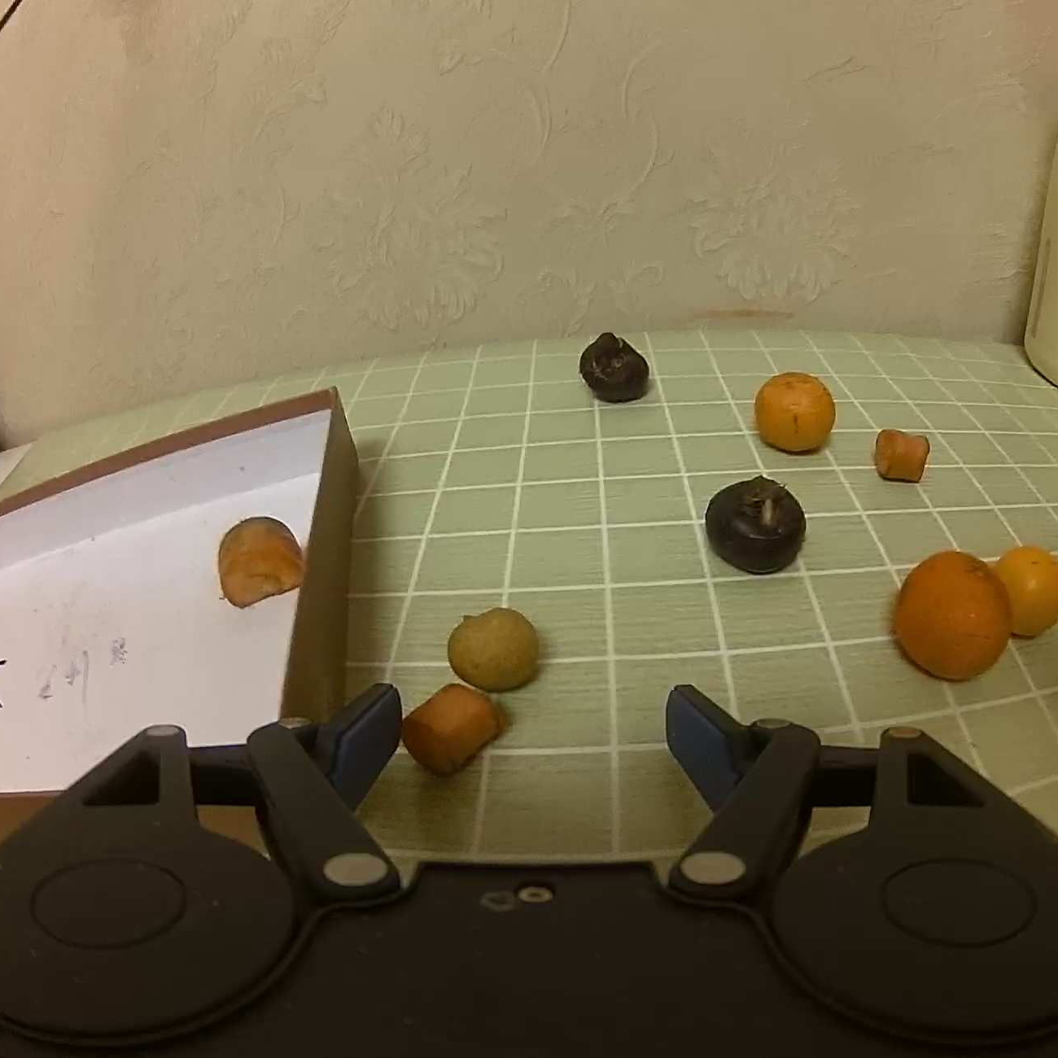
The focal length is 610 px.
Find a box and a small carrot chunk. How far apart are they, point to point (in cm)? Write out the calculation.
Box: pixel (64, 618), depth ~ 23.9 cm
Small carrot chunk: pixel (458, 721), depth ~ 16.5 cm
Difference across the image ~ 22.0 cm
Depth difference = 23.9 - 16.5 = 7.4 cm
Straight-line distance = sqrt(difference across the image**2 + depth difference**2) = sqrt(22.0**2 + 7.4**2) = 23.2 cm
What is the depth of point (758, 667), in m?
0.185
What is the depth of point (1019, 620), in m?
0.165
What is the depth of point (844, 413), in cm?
30.0
